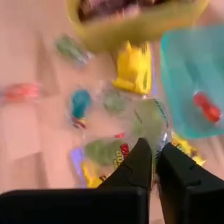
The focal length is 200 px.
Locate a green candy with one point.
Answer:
(149, 122)

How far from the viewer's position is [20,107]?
0.947ft

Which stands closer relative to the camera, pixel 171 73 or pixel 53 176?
pixel 53 176

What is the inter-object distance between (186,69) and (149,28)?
0.078 meters

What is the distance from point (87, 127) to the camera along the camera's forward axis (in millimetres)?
270

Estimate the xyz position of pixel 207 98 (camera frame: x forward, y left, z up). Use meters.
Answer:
(0.262, -0.131, 0.019)

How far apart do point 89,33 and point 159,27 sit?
0.317 ft

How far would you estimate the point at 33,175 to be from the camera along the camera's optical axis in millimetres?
259

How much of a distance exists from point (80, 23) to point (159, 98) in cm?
15.6

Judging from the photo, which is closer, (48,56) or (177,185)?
(177,185)

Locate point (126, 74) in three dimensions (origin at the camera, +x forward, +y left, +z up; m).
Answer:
(0.267, -0.020, 0.050)

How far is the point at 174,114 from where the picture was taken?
0.260m

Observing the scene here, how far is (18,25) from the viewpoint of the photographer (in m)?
0.331

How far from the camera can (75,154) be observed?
0.261 m

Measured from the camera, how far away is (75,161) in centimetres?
25.8

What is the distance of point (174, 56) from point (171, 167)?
22.7cm

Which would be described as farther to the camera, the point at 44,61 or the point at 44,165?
the point at 44,61

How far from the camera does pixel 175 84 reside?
27.4 centimetres
